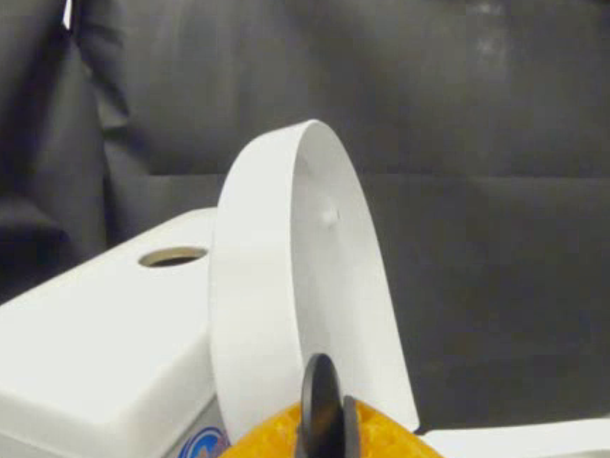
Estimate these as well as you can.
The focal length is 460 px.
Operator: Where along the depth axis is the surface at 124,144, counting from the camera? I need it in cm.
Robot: 55.6cm
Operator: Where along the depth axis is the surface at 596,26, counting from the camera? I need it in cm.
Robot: 57.7cm
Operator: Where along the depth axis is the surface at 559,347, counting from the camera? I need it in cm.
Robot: 73.1cm
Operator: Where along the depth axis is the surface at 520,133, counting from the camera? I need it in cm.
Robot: 61.8cm
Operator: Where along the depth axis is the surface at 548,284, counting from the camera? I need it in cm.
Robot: 68.9cm
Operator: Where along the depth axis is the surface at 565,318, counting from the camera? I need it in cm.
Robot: 71.3cm
